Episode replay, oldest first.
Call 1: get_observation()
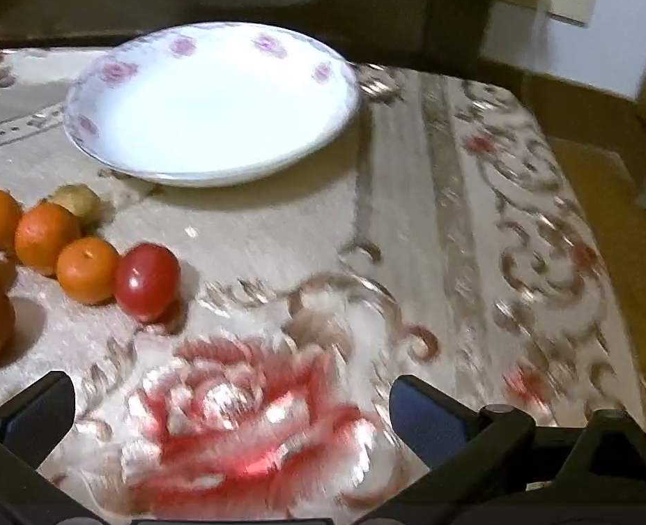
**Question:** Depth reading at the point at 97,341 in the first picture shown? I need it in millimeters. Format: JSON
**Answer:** {"answer_mm": 210}

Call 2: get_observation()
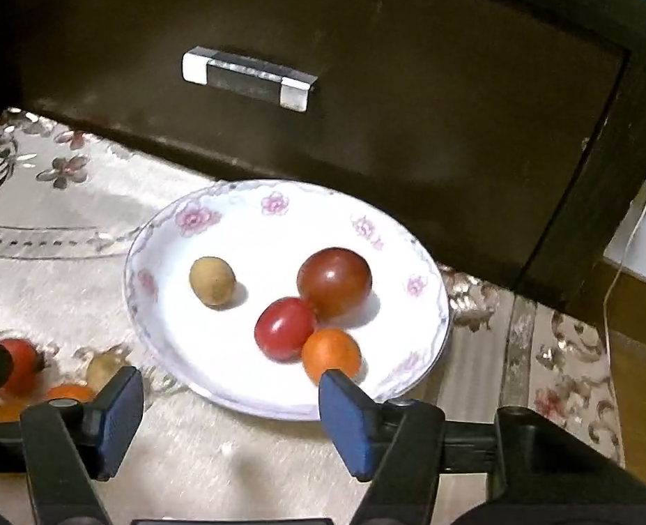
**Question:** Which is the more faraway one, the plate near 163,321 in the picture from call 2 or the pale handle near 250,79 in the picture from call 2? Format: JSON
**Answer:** {"answer": "pale handle"}

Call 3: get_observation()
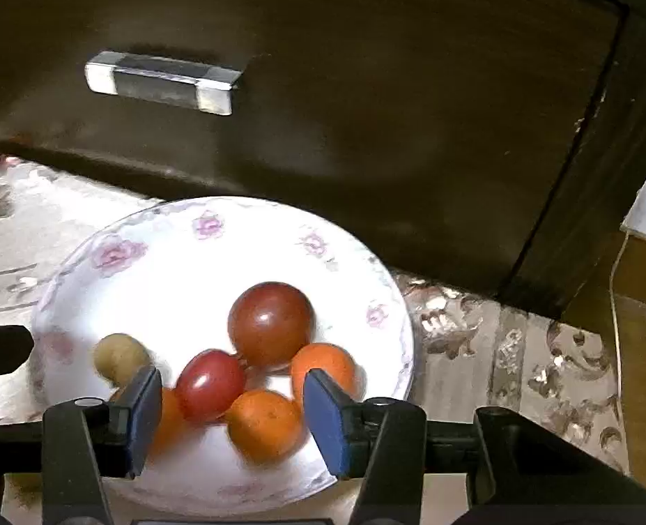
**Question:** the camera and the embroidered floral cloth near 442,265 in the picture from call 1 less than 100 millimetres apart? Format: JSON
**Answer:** {"answer": false}

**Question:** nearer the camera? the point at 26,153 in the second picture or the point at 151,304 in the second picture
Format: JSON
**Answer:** {"answer": "point at 151,304 in the second picture"}

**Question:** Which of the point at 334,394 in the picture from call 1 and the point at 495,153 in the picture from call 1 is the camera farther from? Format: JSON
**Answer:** {"answer": "point at 495,153 in the picture from call 1"}

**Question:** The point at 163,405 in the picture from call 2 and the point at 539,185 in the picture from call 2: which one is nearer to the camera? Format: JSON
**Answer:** {"answer": "point at 163,405 in the picture from call 2"}

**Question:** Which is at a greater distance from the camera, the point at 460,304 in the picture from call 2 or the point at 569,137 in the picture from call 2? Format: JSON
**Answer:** {"answer": "point at 460,304 in the picture from call 2"}

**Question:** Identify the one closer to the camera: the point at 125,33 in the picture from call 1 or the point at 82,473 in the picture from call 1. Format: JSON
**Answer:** {"answer": "point at 82,473 in the picture from call 1"}

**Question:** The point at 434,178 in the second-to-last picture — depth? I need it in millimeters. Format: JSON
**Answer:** {"answer_mm": 336}

